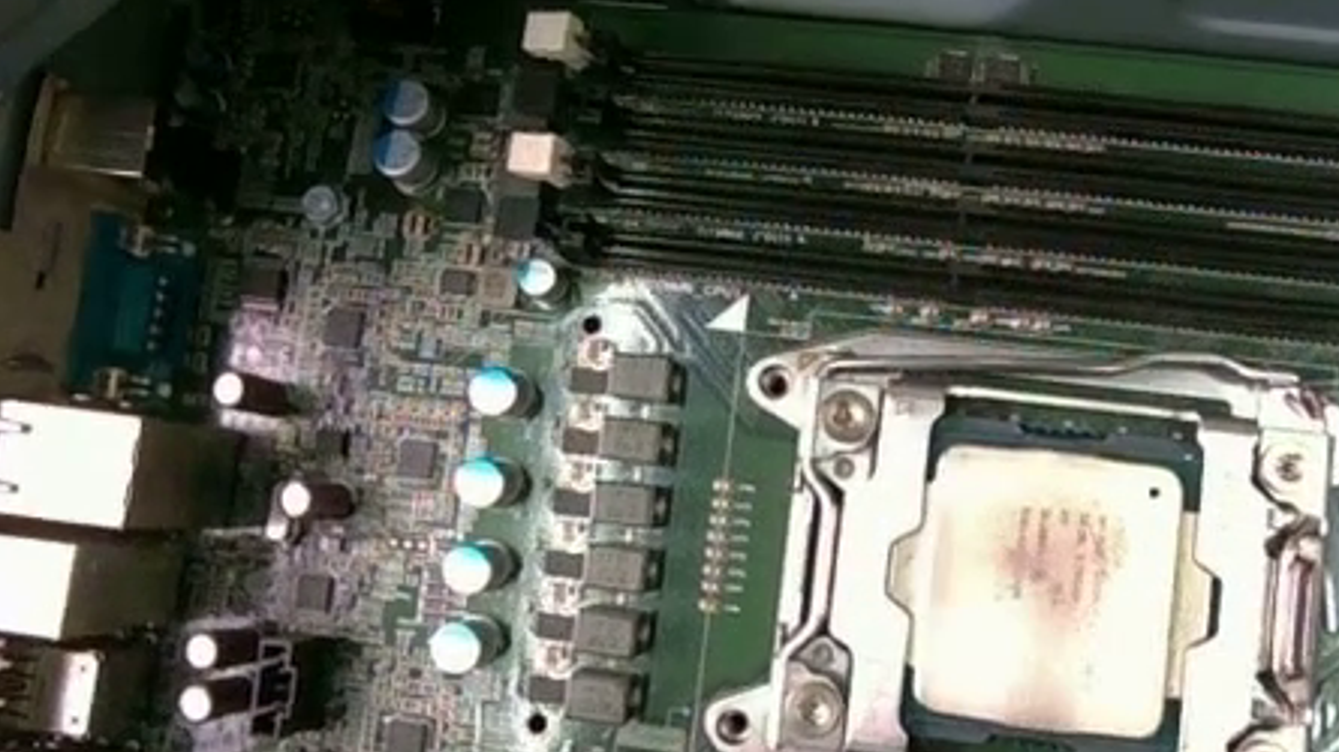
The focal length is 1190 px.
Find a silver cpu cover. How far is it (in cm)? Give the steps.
Location: (856, 548)
Edge pixels: (786, 574), (1320, 615)
Size in the image = sqrt((1320 - 786)^2 + (615 - 574)^2) = 536 px
Physical size: about 8.3 cm
Distance from the camera = focal length * physical size / size in the image = 1190 * 8.3 / 536 = 18.4 cm
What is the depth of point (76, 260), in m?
0.191
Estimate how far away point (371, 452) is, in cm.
20.1
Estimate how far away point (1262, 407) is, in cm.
18.9
